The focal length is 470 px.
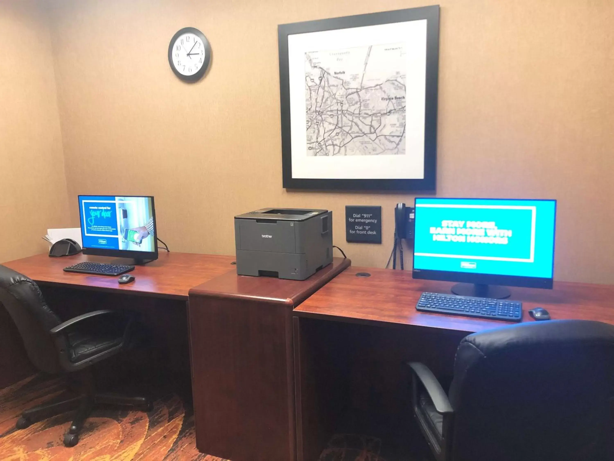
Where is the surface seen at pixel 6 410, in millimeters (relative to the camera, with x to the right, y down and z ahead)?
(-1608, 965, 2523)

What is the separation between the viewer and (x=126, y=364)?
117 inches

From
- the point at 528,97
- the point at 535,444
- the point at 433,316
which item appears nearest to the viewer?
the point at 535,444

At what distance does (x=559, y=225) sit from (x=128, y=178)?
7.93 ft

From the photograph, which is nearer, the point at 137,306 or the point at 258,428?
the point at 258,428

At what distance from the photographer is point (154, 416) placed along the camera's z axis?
7.99 feet

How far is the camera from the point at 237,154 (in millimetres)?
2646

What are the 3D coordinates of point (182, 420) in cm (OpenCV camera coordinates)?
(-63, 96, 239)

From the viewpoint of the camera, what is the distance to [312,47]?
236 centimetres

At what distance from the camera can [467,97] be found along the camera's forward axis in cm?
215

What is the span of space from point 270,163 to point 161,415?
1.44 meters

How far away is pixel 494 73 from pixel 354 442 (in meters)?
1.80

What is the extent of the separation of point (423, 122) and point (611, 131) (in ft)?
2.52

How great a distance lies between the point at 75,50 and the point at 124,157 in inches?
29.3

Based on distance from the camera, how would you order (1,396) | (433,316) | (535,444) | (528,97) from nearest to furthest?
(535,444) → (433,316) → (528,97) → (1,396)

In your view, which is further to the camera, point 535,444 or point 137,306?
point 137,306

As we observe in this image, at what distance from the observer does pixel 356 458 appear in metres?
2.09

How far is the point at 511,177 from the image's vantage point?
84.1 inches

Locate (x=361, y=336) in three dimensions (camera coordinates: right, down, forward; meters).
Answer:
(0.28, 0.54, 2.38)

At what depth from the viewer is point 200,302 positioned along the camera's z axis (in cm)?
196

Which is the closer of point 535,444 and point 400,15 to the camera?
point 535,444

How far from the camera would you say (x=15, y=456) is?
2.14 m

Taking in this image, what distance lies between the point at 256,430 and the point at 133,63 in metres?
2.18
